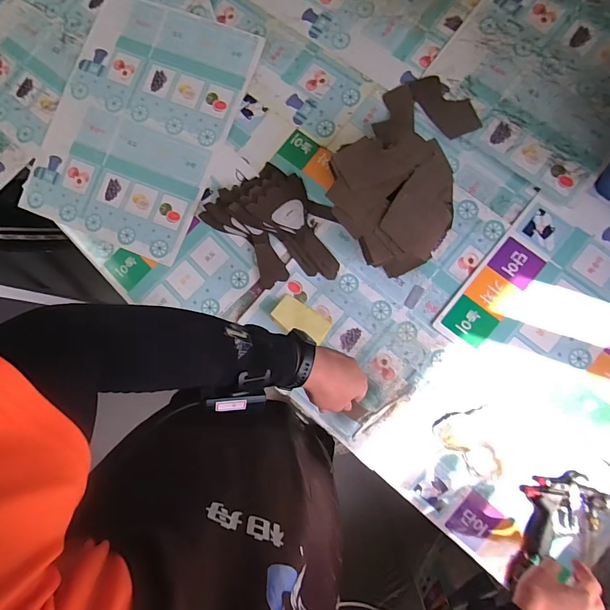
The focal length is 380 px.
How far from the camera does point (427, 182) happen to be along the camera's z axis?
2.112 feet

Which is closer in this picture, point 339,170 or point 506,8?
point 339,170

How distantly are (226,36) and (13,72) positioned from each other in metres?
0.502

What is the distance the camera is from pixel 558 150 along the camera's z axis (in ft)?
2.397

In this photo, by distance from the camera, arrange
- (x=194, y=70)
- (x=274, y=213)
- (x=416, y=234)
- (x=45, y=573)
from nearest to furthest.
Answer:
(x=45, y=573)
(x=416, y=234)
(x=274, y=213)
(x=194, y=70)

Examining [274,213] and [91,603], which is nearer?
[91,603]

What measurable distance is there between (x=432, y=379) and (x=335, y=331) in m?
0.202

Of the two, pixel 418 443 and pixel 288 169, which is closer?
pixel 418 443

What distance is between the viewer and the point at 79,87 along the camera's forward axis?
2.838 ft

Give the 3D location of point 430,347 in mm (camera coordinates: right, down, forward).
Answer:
(237, 82, 722)

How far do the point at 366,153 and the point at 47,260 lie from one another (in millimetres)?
1453

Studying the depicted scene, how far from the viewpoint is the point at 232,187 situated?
2.603 feet

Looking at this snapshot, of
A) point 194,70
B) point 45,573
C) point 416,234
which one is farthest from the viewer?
point 194,70

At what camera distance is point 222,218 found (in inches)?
30.97

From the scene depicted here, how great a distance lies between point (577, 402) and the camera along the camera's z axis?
26.29 inches

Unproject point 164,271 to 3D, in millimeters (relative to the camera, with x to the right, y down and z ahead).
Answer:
(-293, -68, 796)

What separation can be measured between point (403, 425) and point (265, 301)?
355 mm

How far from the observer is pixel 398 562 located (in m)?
1.214

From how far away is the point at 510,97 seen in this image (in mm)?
763

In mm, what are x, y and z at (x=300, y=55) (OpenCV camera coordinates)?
(-10, -530, 840)

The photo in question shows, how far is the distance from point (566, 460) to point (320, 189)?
0.678 meters

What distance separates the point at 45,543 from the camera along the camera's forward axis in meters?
0.167

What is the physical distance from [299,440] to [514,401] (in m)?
0.391
